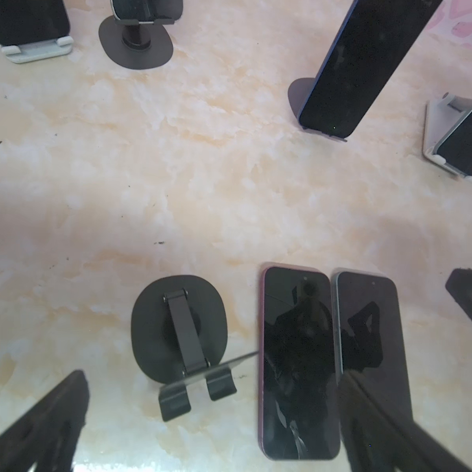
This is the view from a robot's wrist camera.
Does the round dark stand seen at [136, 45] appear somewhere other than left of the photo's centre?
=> no
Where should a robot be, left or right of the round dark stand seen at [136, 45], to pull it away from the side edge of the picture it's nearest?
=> right
